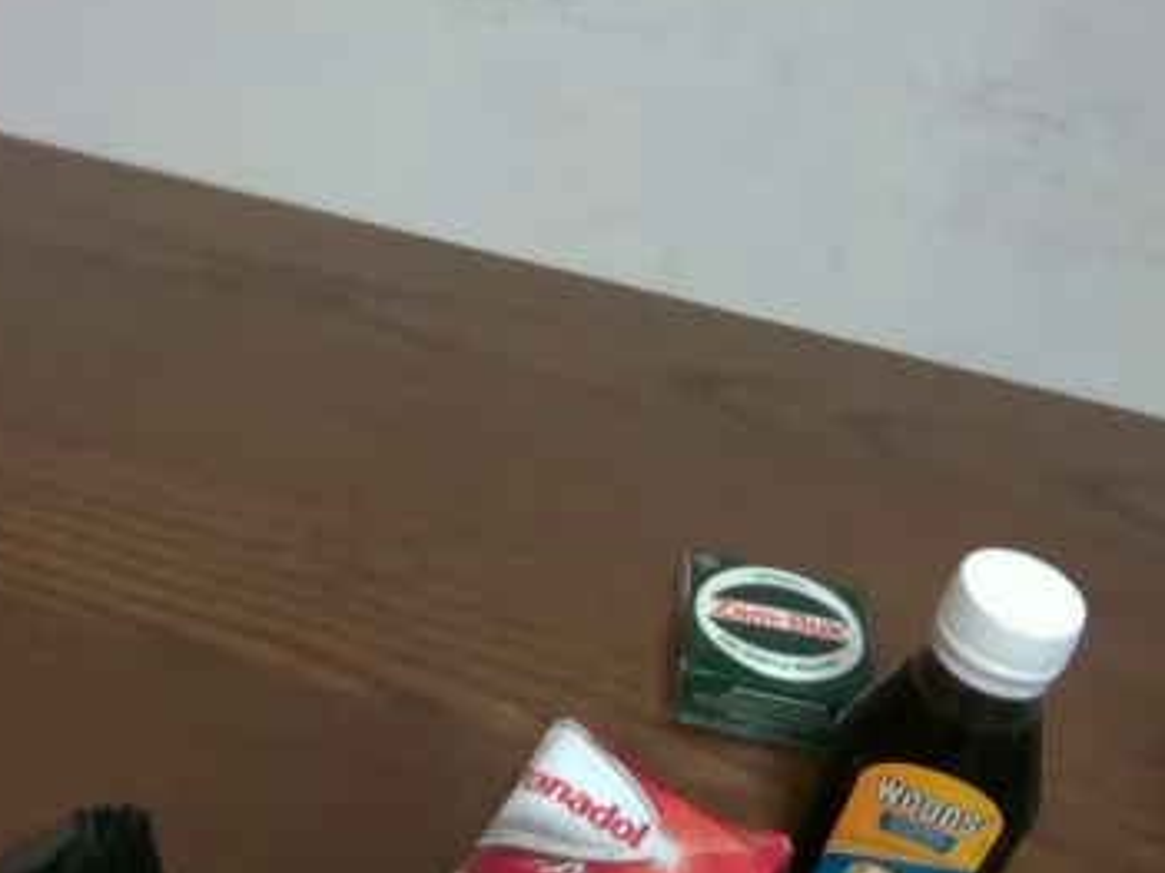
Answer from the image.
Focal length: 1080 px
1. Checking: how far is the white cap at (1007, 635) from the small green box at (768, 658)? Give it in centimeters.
That's roughly 11.4 cm.
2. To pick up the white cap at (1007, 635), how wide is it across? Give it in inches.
1.1 in or so.
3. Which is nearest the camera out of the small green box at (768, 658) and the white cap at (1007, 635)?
The white cap, by the look of it.
